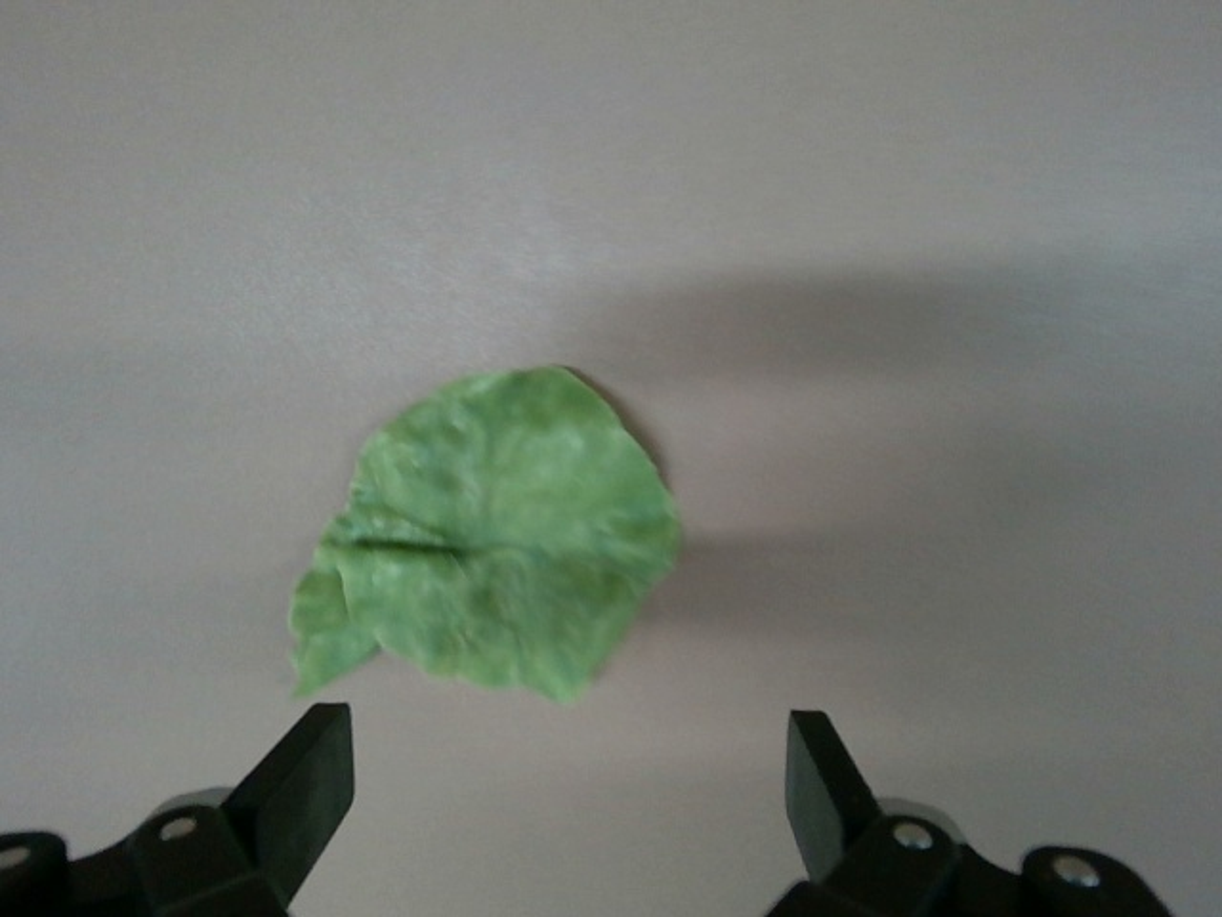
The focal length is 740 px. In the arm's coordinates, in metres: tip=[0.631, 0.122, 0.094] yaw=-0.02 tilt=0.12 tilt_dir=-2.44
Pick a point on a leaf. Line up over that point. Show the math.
Leaf: at (495, 539)
Spot straight below the gripper: (612, 597)
Error right in the image ≈ -0.040 m
Error up in the image ≈ 0.022 m
Image right, in the arm's axes = (cos(yaw), sin(yaw)) = (cos(-0.02), sin(-0.02)) = (1.000, -0.020)
Image up, in the arm's axes = (-sin(yaw), cos(yaw)) = (0.020, 1.000)
Move = error right × image right + error up × image up = -0.040 × (1.000, -0.020) + 0.022 × (0.020, 1.000) = (-0.040, 0.023) m
Target = tip + move = (0.631, 0.122) + (-0.040, 0.023) = (0.591, 0.145) m
Distance to move = √((-0.040)² + 0.023²) = 0.046 m
Lined up already (within 0.02 m)? 0.046 ≥ 0.02, so no
